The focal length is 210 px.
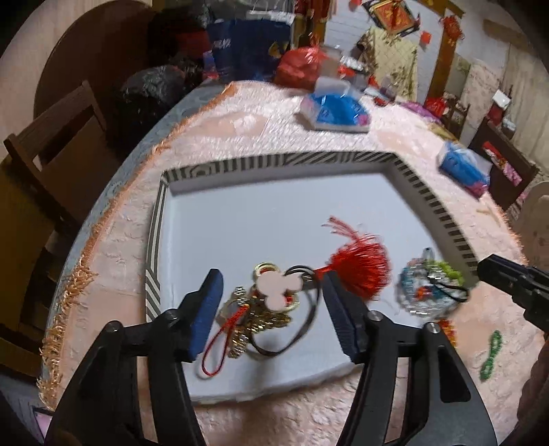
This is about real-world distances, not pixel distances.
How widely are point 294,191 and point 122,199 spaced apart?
23.0 cm

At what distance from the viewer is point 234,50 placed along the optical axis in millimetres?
527

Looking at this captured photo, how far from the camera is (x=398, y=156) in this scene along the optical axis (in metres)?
0.269

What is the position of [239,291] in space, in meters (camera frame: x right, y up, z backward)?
(-0.025, -0.053, -0.162)

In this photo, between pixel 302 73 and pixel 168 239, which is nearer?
pixel 168 239

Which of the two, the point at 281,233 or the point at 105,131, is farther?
the point at 105,131

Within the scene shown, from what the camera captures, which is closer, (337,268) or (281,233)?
(337,268)

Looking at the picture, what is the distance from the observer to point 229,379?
0.125 metres

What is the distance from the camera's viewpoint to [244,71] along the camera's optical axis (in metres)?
0.589

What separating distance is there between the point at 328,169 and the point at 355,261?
146 millimetres

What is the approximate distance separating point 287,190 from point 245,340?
0.172 meters

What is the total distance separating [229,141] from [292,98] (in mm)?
278

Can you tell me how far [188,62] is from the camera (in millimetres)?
749

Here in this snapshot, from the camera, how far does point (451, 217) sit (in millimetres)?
196

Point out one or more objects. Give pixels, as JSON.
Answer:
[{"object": "black cord", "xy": [456, 298]}, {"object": "wooden chair", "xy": [51, 154]}]

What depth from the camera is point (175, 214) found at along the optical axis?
8.66 inches

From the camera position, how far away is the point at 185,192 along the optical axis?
0.240 meters

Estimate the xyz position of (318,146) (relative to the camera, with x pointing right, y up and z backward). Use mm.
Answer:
(79, 131, -333)
